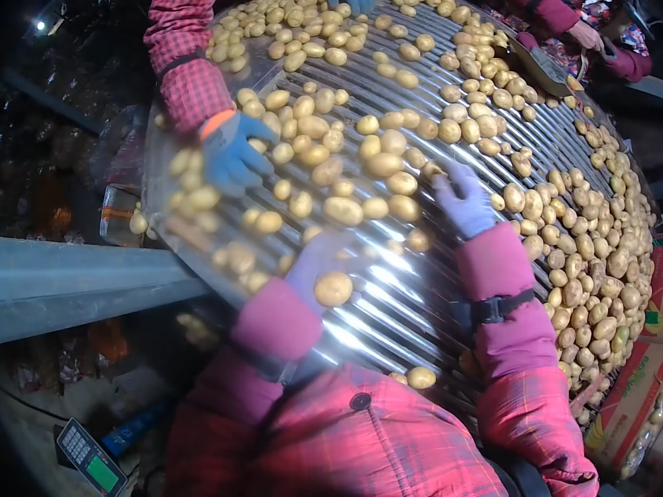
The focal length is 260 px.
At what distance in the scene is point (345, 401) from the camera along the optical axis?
0.21 meters

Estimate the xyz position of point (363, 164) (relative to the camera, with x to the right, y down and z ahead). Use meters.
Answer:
(0.052, -0.140, 0.405)

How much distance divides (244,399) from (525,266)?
1.229 feet

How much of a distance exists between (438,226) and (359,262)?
0.15 meters

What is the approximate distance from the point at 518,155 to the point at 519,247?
27.2cm

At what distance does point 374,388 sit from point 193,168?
46.5 cm

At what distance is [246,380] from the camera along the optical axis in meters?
0.26

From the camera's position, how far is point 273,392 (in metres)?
0.28

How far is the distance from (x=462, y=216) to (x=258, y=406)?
343 millimetres

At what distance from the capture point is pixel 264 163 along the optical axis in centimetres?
39.5

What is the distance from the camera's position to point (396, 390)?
21.1cm

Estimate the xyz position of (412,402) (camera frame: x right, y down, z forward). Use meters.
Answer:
(0.072, 0.143, 0.195)

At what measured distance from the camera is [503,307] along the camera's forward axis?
0.25 metres

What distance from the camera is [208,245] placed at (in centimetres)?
39.6

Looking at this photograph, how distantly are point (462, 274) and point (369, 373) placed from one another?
172 millimetres

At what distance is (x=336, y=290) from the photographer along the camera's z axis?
1.063ft

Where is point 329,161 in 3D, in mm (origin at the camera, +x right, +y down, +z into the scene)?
(-5, -139, 393)

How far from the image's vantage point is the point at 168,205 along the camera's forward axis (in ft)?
1.31
